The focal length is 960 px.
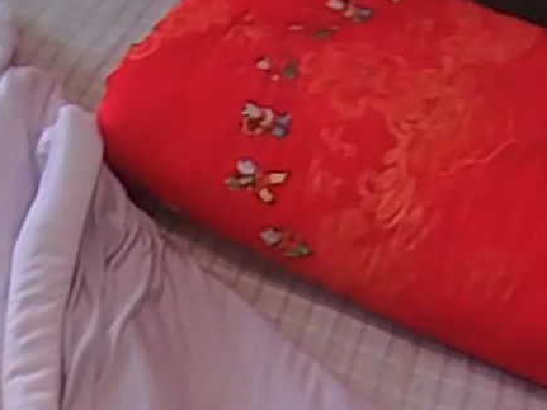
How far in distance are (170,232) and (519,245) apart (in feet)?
1.043

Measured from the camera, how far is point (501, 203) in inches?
33.51

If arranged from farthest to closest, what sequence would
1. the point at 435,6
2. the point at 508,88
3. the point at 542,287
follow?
the point at 435,6 → the point at 508,88 → the point at 542,287

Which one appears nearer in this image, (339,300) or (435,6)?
(339,300)

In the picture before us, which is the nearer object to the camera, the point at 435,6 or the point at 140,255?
the point at 140,255

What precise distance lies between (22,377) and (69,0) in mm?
595

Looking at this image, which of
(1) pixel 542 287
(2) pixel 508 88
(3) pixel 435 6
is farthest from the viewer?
(3) pixel 435 6

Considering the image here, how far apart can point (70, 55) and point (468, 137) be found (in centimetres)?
46.1

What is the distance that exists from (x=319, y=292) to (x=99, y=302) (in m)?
0.220

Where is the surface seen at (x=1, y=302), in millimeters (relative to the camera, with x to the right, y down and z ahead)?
(-225, 81, 783)

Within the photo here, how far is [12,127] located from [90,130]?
0.240ft

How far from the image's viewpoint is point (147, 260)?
2.762 ft

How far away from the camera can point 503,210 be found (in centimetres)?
84.8

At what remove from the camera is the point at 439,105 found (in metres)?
0.907

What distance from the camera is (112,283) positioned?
79.3cm

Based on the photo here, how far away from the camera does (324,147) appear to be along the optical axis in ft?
2.865

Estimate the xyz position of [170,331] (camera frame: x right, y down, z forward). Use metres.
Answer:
(-0.088, 0.108, 0.813)

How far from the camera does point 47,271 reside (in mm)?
785

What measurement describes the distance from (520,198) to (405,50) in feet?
0.656

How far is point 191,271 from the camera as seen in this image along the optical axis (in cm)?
89.1

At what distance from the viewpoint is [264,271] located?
91.5 cm

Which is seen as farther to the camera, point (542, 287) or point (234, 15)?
point (234, 15)

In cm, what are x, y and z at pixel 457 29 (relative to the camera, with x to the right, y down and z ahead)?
(19.5, -18.6, 102.0)
